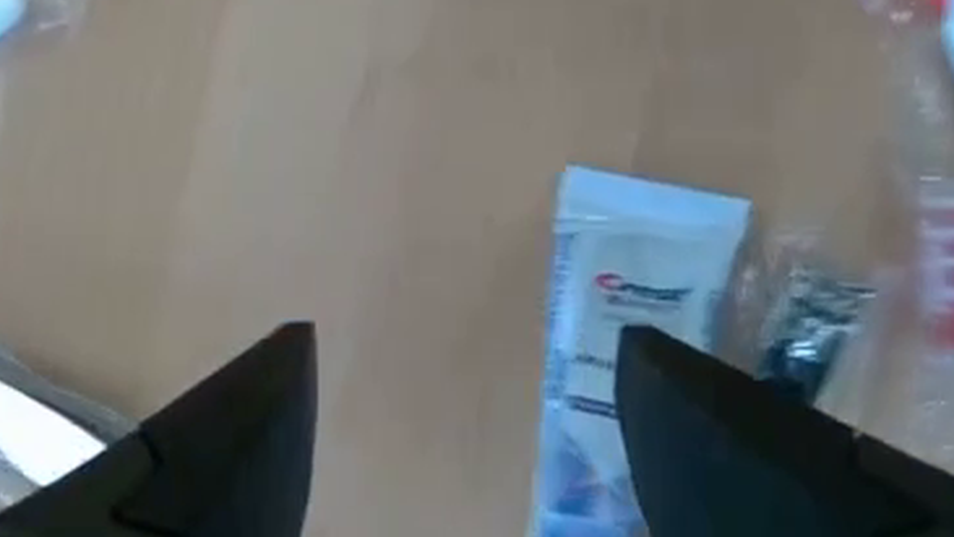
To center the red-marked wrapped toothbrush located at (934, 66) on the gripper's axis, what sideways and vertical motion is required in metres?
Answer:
0.097 to the right, 0.026 up
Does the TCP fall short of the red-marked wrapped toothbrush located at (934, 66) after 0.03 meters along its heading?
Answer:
Yes.
